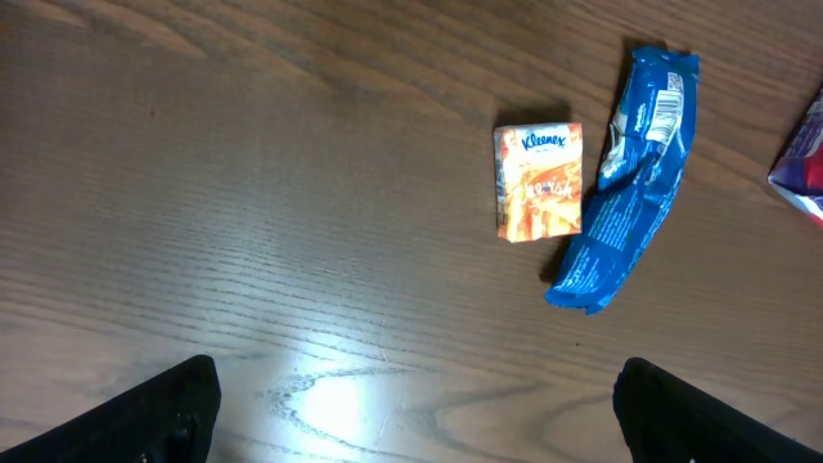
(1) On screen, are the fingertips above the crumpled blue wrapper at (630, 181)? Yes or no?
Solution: No.
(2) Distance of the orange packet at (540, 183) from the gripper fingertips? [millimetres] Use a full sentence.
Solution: Measured from the fingertips, the orange packet at (540, 183) is 201 mm away.
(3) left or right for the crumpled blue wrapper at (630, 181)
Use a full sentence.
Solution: The side of the gripper that the crumpled blue wrapper at (630, 181) is on is the right.
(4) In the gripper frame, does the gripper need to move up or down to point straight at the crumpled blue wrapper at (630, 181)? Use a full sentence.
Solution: In the tool frame, pointing straight at the crumpled blue wrapper at (630, 181) requires the gripper to move down.
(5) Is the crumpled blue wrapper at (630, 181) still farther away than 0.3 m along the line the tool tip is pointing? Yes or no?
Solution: no
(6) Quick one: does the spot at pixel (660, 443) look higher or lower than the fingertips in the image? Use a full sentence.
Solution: In the image, the spot at pixel (660, 443) appears lower than the fingertips.
